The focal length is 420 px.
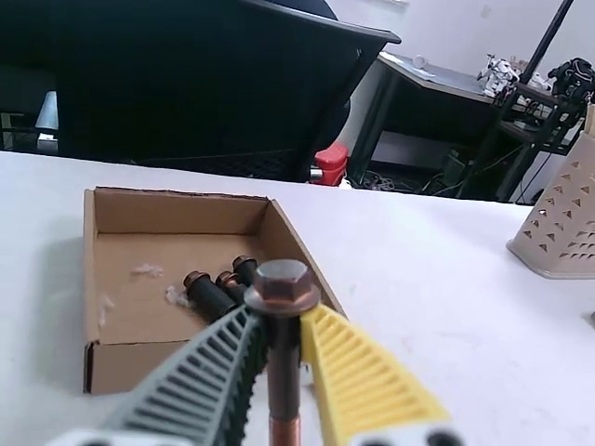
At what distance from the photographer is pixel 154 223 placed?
1.210 ft

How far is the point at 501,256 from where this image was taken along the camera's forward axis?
21.35 inches

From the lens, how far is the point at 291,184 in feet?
1.848

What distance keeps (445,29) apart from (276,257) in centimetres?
262.8

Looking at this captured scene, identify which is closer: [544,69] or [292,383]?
[292,383]

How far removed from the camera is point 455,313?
0.404 meters

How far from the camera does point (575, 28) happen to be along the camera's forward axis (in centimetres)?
253.7

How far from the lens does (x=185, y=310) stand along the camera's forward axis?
30.8cm

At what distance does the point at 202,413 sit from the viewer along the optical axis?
0.079 m

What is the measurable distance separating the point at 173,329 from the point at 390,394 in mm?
236

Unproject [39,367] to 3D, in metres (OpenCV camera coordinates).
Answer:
(-0.150, 0.083, 0.244)

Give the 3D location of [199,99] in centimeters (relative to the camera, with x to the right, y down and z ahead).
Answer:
(-15.5, -19.7, 66.3)

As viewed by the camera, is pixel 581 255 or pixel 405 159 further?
pixel 405 159

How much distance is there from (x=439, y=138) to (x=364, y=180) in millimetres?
545

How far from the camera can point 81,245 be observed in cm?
34.4

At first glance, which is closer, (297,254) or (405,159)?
(297,254)

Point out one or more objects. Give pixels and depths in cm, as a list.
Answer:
- copper bolt [281,289]: 12.1 cm

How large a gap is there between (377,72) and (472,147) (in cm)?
79.7
